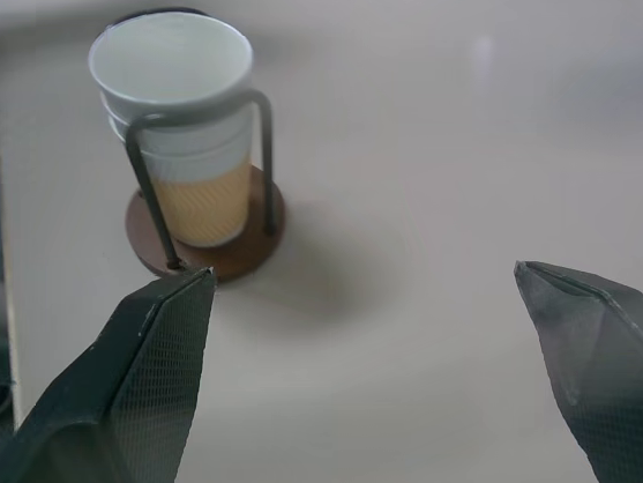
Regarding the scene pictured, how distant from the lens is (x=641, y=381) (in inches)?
2.53

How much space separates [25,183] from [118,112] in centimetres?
16.0

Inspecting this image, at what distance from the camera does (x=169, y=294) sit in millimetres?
78

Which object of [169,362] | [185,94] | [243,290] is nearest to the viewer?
[169,362]

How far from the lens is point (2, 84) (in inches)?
14.69

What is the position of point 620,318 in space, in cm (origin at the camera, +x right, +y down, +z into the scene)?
(4.5, 1.2, 6.8)

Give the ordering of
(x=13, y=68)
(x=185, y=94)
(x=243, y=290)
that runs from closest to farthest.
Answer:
(x=185, y=94), (x=243, y=290), (x=13, y=68)

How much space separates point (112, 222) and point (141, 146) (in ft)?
0.353

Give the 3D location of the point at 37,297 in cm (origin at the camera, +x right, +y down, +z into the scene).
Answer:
(-16.3, 3.2, 26.1)

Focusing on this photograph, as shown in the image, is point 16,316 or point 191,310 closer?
point 191,310

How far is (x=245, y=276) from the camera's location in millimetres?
277

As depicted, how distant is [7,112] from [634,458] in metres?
0.430

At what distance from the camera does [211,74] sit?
0.203 m

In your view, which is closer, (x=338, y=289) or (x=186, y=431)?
(x=186, y=431)

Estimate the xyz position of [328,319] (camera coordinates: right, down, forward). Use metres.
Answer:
(0.004, 0.045, 0.264)

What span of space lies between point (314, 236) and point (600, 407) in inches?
9.15

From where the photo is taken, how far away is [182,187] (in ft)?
0.755

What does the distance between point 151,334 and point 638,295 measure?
0.077 meters

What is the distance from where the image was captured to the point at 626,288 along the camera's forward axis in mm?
74

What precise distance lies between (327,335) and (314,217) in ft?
0.278

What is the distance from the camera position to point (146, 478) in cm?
6.5

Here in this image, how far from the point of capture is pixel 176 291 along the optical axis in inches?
3.16
